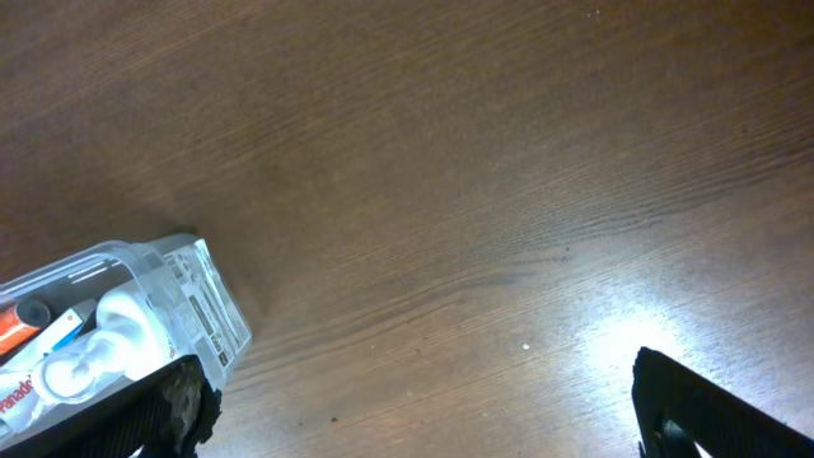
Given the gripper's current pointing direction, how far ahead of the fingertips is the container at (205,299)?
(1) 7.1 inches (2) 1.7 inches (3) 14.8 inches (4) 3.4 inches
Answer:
(1) 7.1 inches
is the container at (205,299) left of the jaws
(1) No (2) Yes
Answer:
(2) Yes
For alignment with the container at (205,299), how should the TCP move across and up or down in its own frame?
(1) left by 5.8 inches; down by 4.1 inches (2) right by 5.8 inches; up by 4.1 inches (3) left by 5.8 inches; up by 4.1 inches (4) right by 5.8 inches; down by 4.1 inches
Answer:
(1) left by 5.8 inches; down by 4.1 inches
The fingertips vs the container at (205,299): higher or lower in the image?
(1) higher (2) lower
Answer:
(2) lower
